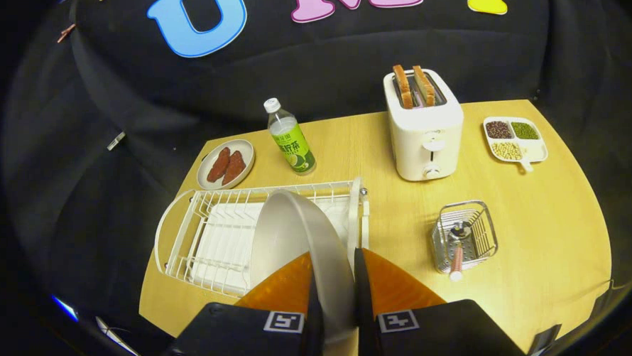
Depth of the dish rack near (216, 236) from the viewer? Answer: I'd estimate 47.3 centimetres.
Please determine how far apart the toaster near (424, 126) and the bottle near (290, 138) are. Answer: They're about 24.7 centimetres apart.
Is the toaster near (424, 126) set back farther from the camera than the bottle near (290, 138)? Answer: No
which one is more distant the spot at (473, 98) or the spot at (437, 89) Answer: the spot at (473, 98)
